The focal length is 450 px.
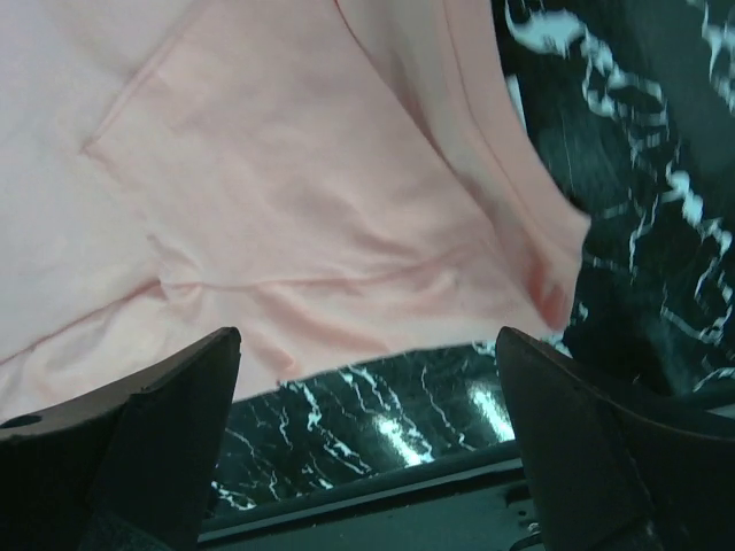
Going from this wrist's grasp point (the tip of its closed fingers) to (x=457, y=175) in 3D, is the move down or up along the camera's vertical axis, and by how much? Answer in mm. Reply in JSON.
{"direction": "up", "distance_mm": 74}

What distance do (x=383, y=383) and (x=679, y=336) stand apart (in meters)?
0.190

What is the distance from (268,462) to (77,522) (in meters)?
0.359

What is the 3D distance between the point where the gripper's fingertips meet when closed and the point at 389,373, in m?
0.179

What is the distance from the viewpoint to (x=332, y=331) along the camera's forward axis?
0.300m

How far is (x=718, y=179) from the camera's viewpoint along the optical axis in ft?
0.712

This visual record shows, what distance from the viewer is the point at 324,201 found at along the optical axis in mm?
255

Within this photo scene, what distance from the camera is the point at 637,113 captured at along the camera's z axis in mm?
209

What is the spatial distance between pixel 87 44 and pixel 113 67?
16 millimetres

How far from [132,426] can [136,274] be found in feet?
0.863

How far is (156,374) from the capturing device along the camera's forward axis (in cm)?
10.3

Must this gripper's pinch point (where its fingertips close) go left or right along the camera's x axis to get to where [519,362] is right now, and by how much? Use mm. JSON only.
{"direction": "right", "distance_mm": 44}

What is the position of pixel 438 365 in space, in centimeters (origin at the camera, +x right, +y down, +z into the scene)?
(4.5, 5.8, 30.9)

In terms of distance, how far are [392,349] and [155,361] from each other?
0.641 feet

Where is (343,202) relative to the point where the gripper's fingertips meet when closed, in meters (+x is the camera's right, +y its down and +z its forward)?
(-0.014, -0.063, 0.104)

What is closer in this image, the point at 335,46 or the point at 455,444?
the point at 335,46

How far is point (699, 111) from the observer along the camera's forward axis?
0.204 metres

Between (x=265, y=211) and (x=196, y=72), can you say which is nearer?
(x=196, y=72)

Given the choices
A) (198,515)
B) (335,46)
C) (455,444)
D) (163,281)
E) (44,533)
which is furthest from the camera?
(455,444)

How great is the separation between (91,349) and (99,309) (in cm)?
4.7

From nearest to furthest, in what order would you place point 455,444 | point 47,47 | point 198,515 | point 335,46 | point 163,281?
point 198,515 < point 335,46 < point 47,47 < point 163,281 < point 455,444

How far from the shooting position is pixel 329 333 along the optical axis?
0.302 meters

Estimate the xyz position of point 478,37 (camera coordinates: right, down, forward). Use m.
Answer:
(0.047, -0.109, 0.199)

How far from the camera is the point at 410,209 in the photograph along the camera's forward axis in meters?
0.247

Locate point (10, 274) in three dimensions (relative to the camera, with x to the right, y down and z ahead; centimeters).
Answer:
(-27.6, -0.4, 33.9)

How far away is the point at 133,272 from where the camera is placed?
0.314 meters
